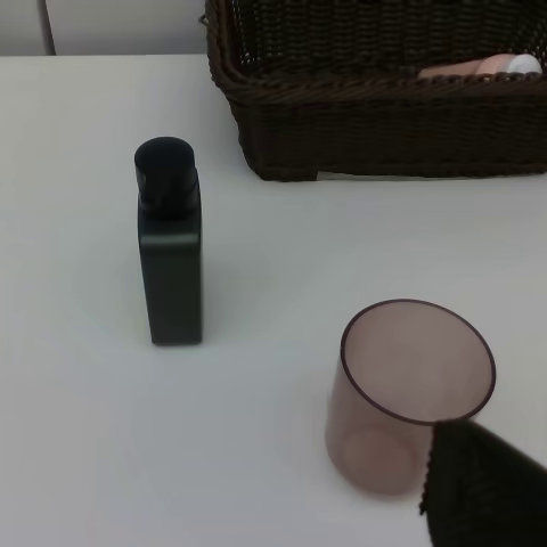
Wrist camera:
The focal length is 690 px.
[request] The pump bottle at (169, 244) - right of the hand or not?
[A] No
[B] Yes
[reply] A
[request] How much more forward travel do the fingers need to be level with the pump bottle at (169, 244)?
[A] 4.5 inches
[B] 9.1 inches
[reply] B
